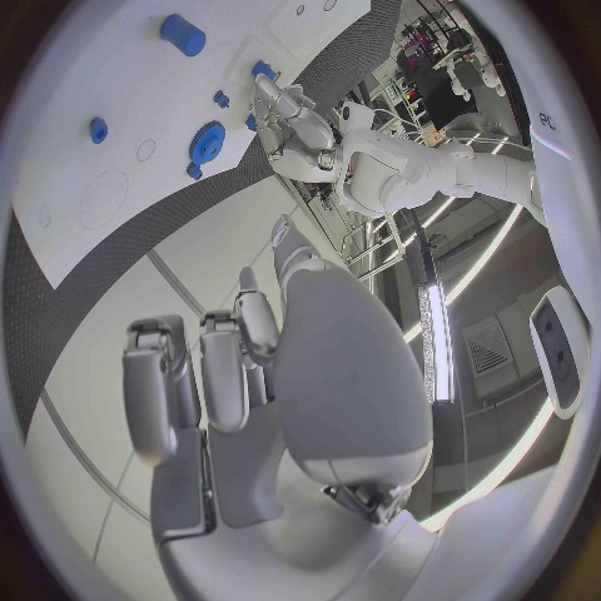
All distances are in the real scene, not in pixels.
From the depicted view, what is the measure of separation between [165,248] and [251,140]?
58.1 cm

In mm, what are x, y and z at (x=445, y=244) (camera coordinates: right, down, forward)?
(3125, -926, 2636)

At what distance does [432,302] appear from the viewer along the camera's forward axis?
1.798 ft

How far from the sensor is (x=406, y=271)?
9.028 ft

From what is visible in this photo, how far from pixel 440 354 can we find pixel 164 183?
2.784 feet

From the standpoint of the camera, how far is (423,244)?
2.023 feet

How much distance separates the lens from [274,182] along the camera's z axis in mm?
1137

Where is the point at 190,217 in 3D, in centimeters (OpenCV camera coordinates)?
(-28.4, -18.2, 39.2)

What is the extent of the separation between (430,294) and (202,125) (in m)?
0.81

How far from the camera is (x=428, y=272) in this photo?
587mm

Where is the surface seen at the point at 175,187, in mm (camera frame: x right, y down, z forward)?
(-210, -160, 231)

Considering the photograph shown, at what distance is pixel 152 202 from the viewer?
199 mm

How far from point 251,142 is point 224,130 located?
0.464ft

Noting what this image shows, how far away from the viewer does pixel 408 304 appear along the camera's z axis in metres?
2.51

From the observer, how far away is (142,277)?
21.00 inches

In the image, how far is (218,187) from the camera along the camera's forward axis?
394mm
